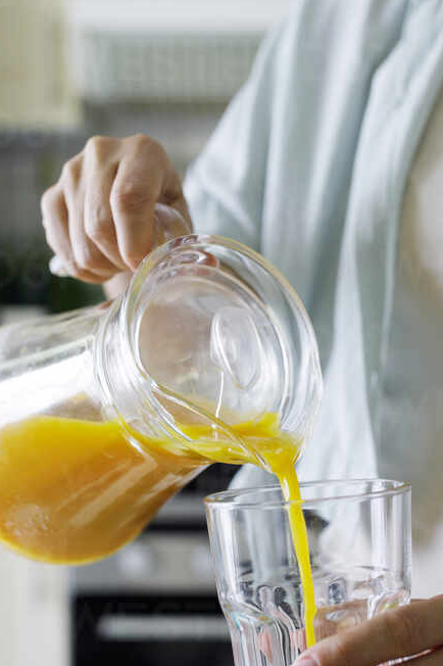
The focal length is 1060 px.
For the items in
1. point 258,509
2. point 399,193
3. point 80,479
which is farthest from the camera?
point 399,193

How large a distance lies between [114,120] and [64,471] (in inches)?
64.8

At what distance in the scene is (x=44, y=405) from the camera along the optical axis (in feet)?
1.74

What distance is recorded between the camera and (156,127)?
2.09 m

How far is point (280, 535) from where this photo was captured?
1.44 feet

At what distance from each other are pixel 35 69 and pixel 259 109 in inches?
45.7

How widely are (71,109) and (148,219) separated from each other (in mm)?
1338

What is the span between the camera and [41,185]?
2067 millimetres

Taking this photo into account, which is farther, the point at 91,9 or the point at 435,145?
the point at 91,9

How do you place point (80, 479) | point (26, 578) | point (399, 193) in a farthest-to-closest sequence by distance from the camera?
point (26, 578)
point (399, 193)
point (80, 479)

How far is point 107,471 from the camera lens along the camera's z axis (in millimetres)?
521

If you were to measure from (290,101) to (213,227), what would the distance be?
97 mm

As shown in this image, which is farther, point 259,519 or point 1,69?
point 1,69

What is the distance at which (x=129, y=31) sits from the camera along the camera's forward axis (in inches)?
68.8

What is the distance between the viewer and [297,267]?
0.70 meters

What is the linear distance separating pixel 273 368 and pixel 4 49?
1451mm

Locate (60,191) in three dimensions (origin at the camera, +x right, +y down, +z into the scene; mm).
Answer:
(-87, -76, 586)

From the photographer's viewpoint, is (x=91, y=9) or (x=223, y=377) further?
(x=91, y=9)

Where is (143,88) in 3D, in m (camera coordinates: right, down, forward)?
(-0.13, -0.42, 1.85)

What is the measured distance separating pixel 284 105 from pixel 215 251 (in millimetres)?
242

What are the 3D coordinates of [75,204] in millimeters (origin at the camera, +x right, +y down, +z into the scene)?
(-77, -68, 571)

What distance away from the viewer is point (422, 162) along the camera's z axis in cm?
64

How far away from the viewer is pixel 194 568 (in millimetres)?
1560
